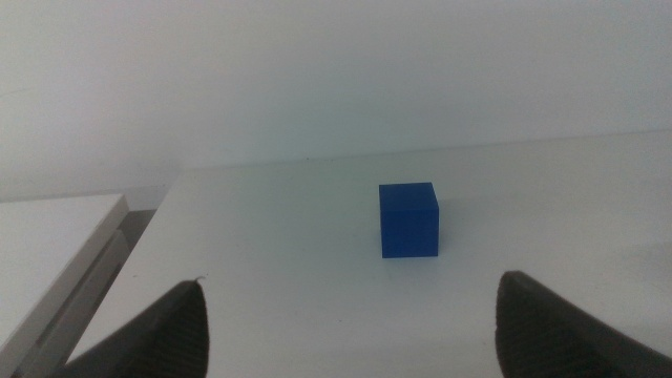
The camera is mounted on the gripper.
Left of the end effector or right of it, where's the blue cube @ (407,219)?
Confirmed: right.
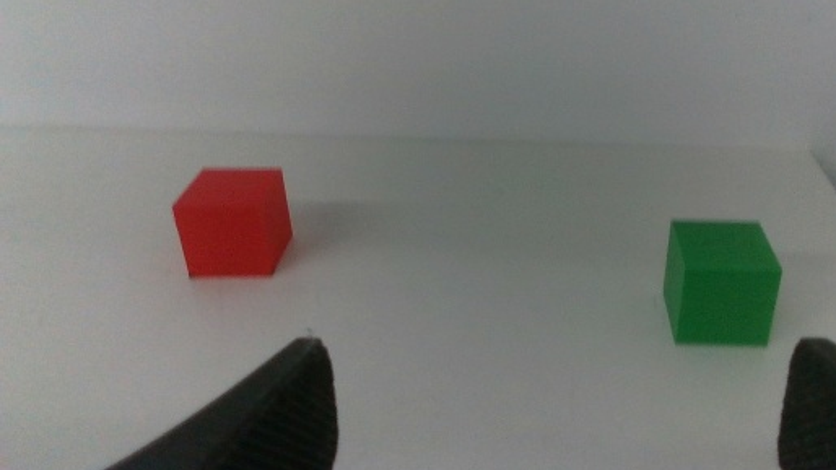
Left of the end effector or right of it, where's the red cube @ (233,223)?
Confirmed: left.
